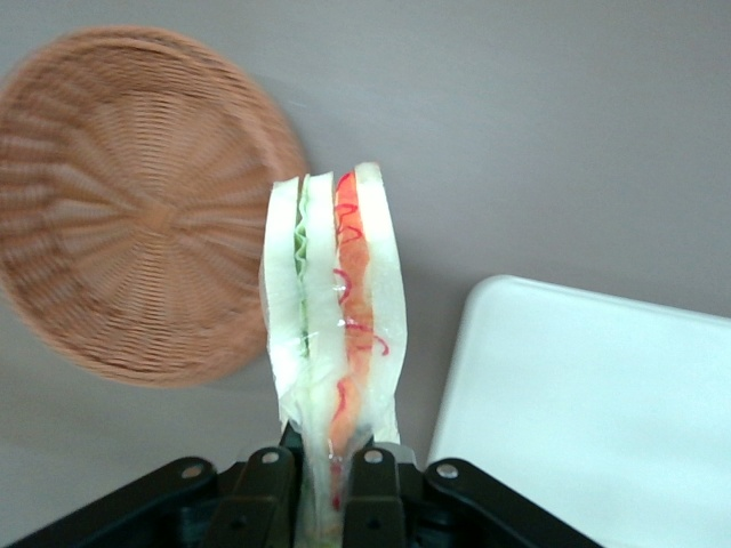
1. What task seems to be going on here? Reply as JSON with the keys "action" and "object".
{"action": "holding and moving", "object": "wrapped sandwich"}
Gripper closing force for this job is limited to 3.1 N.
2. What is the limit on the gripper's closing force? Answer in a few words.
3.1 N
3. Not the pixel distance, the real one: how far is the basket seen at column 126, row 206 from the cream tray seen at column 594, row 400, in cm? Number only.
47.1
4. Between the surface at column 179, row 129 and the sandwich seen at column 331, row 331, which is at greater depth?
surface at column 179, row 129
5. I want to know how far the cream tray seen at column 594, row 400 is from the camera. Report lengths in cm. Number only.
41.5
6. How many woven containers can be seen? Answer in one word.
One
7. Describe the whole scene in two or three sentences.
A black gripper holds a wrapped sandwich with white bread and green and orange-red fillings above a plain grey surface. A round woven basket sits at the upper left, and a pale, flat object with rounded corners is at the lower right.
